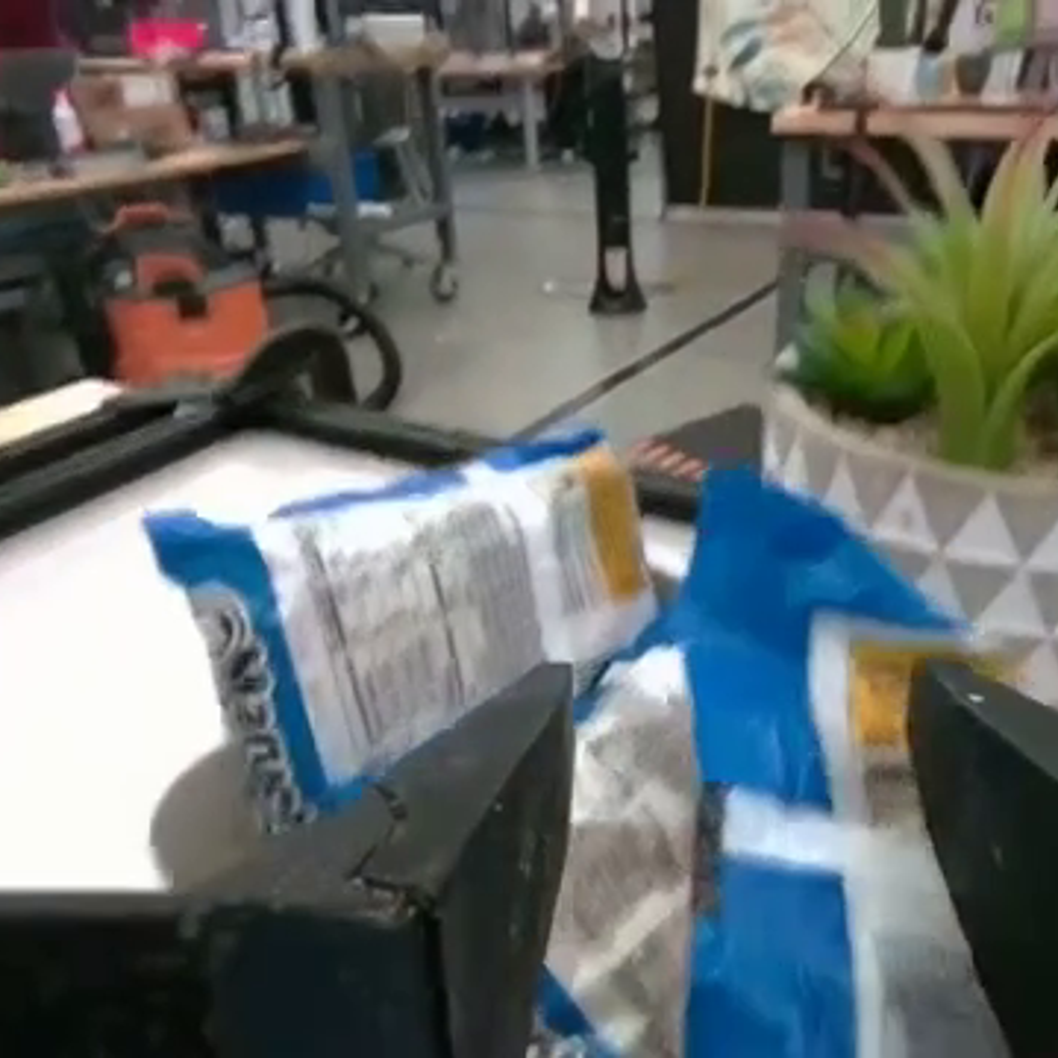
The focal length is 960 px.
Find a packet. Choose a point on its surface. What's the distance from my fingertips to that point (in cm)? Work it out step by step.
Where the fingertips would meet: at (739, 697), depth ≈ 10.9 cm
Packet: at (398, 592), depth ≈ 18.9 cm
Ahead = object depth - fingertip depth = 18.9 - 10.9 = 8.0 cm
Right of the fingertips ≈ -6.0 cm
Down from the fingertips ≈ -0.7 cm
Straight-line distance = sqrt(ahead^2 + right^2 + down^2) = sqrt(8.0^2 + (-6.0)^2 + (-0.7)^2) = 10.0 cm
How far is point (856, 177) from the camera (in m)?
2.53
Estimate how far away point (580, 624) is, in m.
0.21
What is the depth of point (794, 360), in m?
0.26
